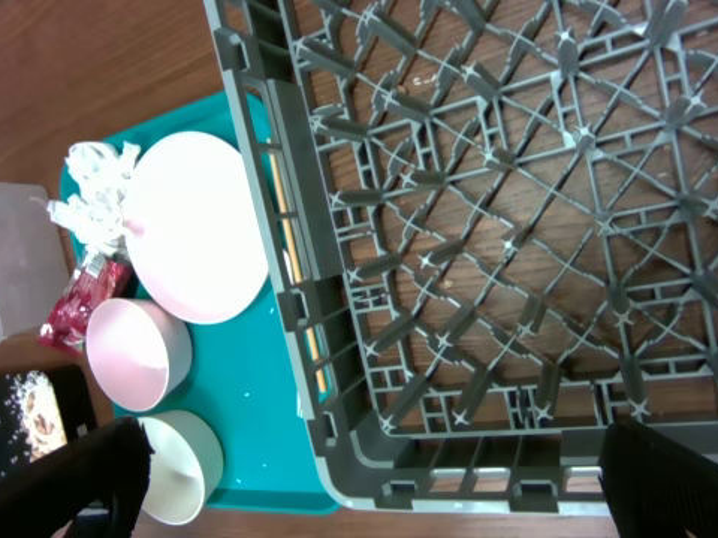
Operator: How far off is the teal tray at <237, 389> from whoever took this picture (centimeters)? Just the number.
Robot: 50.1
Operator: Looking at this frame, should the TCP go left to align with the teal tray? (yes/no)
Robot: Yes.
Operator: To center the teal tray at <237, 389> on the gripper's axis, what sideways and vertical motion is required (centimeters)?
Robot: left by 14.4 / down by 25.2
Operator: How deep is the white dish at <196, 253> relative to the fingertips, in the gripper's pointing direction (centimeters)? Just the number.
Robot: 37.1
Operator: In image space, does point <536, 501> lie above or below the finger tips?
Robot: Below.
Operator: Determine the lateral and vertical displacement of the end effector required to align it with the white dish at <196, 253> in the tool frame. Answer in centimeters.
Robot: left by 17.9 / down by 11.7
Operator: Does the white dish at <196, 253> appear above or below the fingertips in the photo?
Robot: Above.
